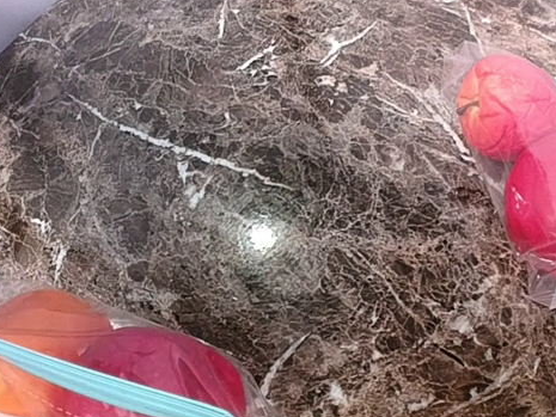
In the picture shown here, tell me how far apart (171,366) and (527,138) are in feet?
0.707

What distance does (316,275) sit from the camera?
0.798ft

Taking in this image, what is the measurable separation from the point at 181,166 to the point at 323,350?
6.72 inches

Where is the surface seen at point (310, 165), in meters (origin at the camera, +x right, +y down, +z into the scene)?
(0.022, -0.029, 0.278)

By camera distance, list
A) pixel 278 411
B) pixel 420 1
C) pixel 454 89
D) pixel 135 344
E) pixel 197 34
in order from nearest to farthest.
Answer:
pixel 135 344 < pixel 278 411 < pixel 454 89 < pixel 420 1 < pixel 197 34

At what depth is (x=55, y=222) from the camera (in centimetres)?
31.1

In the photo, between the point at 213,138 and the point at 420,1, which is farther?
the point at 420,1

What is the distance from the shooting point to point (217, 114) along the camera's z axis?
1.047 ft

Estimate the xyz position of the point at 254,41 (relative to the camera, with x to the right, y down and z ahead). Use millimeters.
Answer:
(-19, -151, 350)

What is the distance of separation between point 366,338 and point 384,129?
142 millimetres

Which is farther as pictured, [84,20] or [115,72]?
[84,20]

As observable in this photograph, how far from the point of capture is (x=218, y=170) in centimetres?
29.4

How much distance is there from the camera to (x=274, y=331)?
0.233 metres

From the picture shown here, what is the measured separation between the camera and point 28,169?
35.2cm

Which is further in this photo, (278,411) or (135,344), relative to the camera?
(278,411)

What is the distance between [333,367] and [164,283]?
0.404ft

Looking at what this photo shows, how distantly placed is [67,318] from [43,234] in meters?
0.179

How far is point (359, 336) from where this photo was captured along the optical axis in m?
0.221

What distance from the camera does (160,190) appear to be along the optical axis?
29.8 centimetres

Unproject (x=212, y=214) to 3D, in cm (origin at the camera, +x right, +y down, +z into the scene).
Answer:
(-4.5, 0.4, 27.8)

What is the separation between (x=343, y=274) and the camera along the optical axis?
23.9 centimetres

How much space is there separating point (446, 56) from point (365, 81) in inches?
2.86

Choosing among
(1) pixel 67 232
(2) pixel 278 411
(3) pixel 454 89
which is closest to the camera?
(2) pixel 278 411
